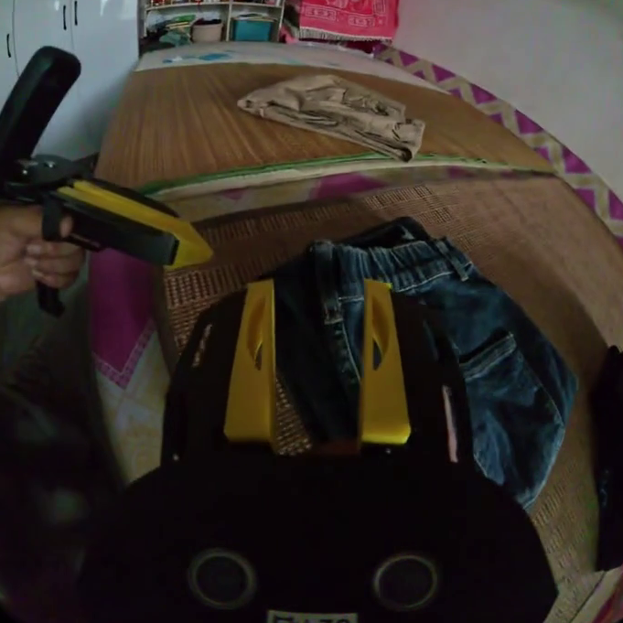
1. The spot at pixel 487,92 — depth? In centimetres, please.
About 136.9 centimetres.
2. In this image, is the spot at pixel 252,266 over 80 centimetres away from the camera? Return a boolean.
False
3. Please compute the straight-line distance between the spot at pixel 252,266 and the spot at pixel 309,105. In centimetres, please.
About 55.0 centimetres.
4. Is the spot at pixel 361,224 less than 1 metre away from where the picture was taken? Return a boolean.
True
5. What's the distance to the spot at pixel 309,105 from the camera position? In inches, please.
About 22.7 inches.
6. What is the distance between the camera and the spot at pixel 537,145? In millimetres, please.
About 1248 millimetres.
